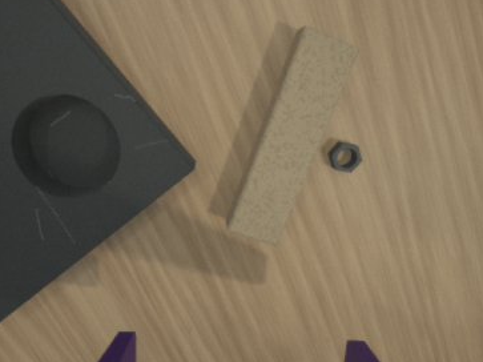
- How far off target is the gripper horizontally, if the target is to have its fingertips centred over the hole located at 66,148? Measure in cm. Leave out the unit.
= 7.7
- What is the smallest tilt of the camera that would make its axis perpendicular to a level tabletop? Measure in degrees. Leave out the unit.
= 17
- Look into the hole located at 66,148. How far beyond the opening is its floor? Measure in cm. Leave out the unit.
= 1.1
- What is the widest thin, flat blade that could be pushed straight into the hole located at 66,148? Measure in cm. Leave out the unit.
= 3.2
